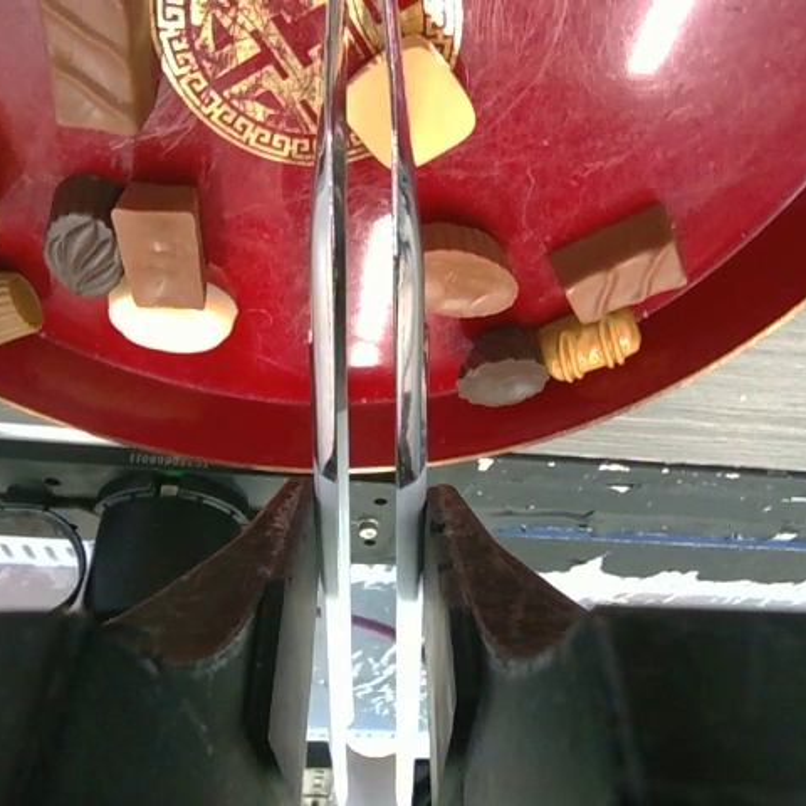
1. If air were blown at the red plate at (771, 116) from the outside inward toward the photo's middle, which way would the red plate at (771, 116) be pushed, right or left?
Left
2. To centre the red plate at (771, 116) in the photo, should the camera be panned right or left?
Right
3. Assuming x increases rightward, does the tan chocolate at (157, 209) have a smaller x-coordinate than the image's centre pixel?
Yes
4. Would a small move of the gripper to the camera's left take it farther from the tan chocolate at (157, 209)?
No
